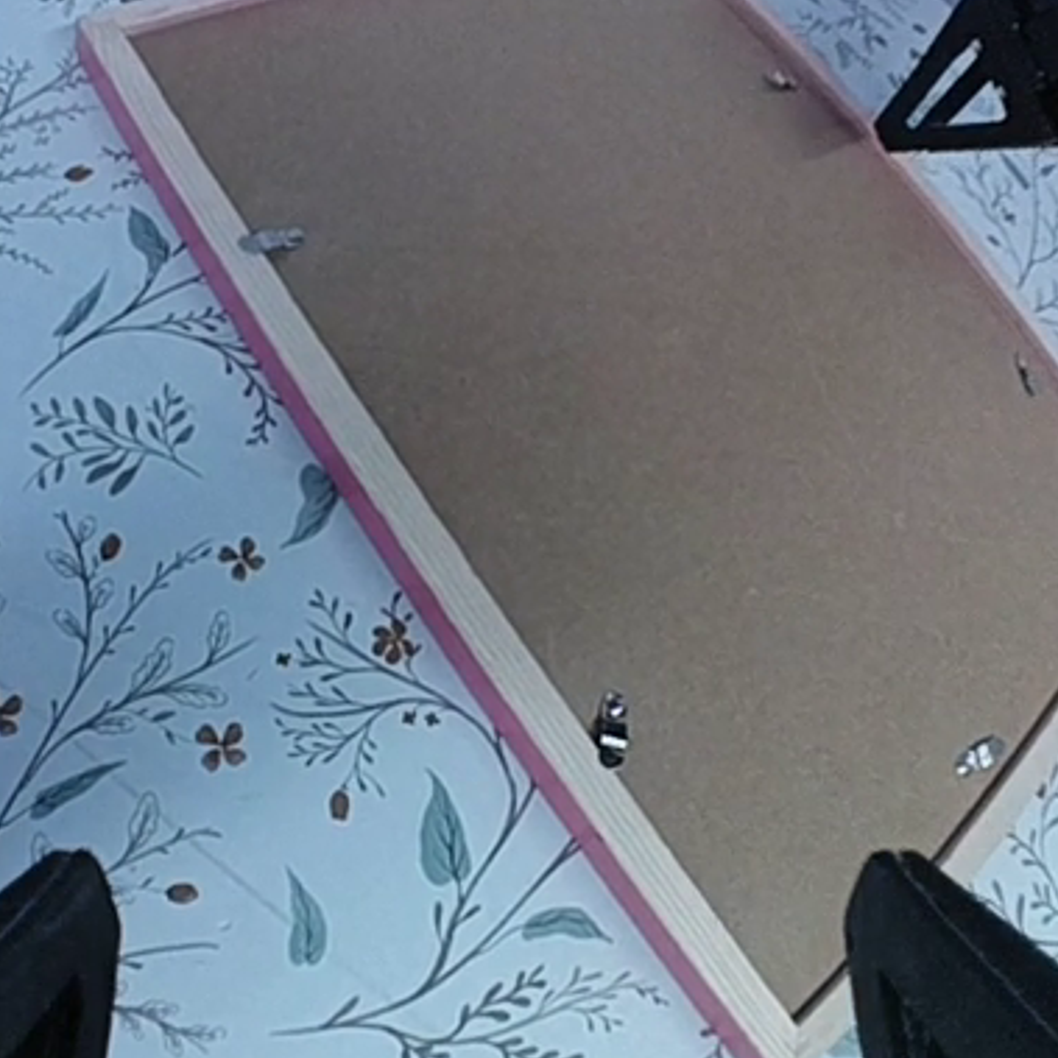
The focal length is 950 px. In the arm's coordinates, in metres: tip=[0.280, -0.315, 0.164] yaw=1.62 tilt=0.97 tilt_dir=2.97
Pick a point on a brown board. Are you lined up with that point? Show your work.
Brown board: at (621, 333)
Going straight down, the gripper lands at: (302, 899)
Gap right in the picture ~ 0.095 m
Gap up in the picture ~ 0.184 m
Picture right, in the arm's axes = (cos(yaw), sin(yaw)) = (cos(1.62), sin(1.62)) = (-0.049, 0.999)
Picture up, in the arm's axes = (-sin(yaw), cos(yaw)) = (-0.999, -0.049)
Move = gap right * picture right + gap up * picture up = 0.095 * (-0.049, 0.999) + 0.184 * (-0.999, -0.049) = (-0.188, 0.086) m
Goal = tip + move = (0.280, -0.315) + (-0.188, 0.086) = (0.092, -0.229) m
Distance to move = sqrt((-0.188)**2 + 0.086**2) = 0.207 m
Lined up (within 0.02 m)? 0.207 >= 0.02, so no
